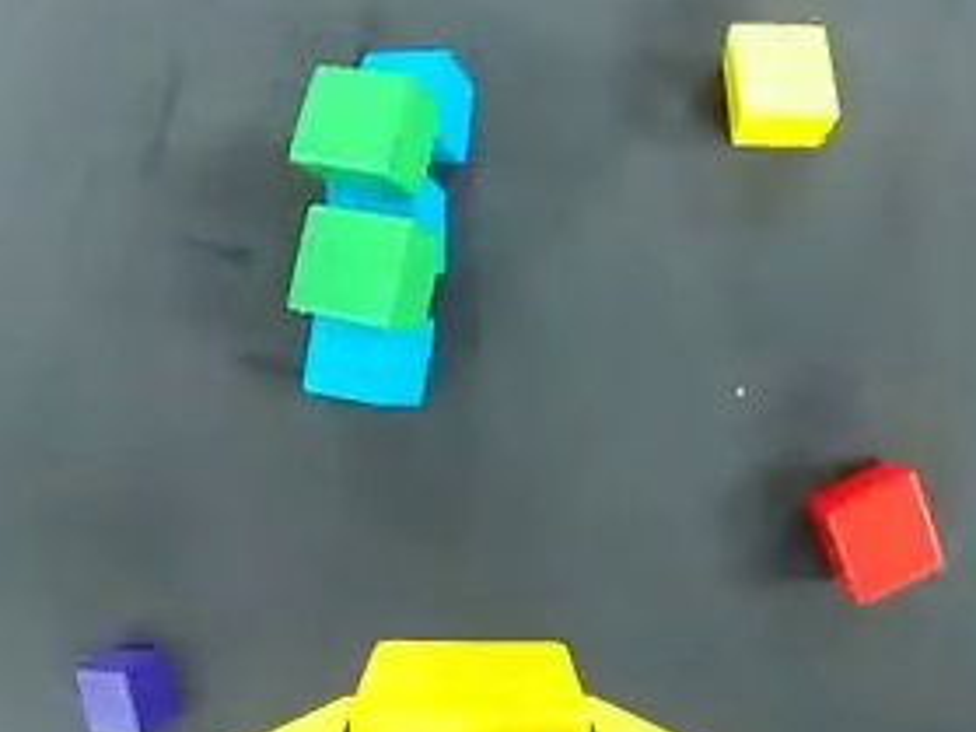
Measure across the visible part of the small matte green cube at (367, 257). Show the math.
Physical size ≈ 2.8 cm
Endpoints: (356, 319), (375, 216)
Size in the image = √((375 - 356)² + (319 - 216)²) = 105 px
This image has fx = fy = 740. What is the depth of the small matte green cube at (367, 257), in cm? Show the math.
Depth = focal length × physical size / size in the image = 740 × 2.8 / 105 = 19.7 cm
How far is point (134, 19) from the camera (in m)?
0.27
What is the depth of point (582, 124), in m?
0.23
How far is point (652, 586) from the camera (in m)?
0.23
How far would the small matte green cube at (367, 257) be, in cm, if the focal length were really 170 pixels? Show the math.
Depth = focal length × physical size / size in the image = 170 × 2.8 / 105 = 4.5 cm
